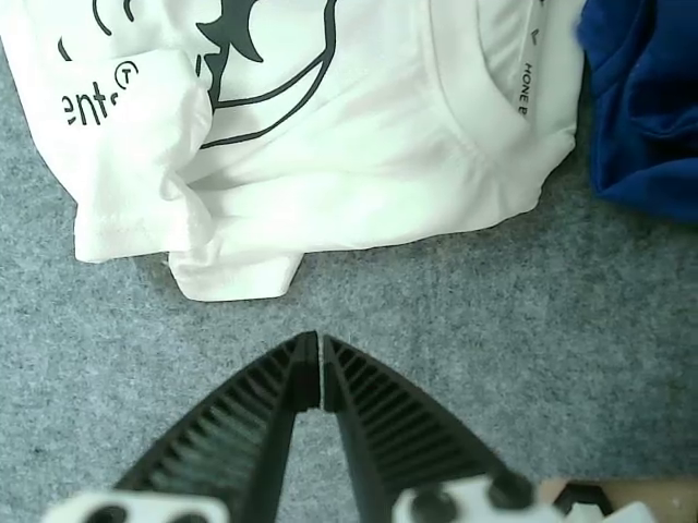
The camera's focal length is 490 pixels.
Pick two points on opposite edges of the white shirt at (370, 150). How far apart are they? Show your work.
Physical size ≈ 24.2 cm
Endpoints: (38, 150), (570, 150)
Apparent size = 570 − 38 = 532 px
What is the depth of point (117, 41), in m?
0.212
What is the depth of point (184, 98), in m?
0.187
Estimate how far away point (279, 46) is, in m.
0.207
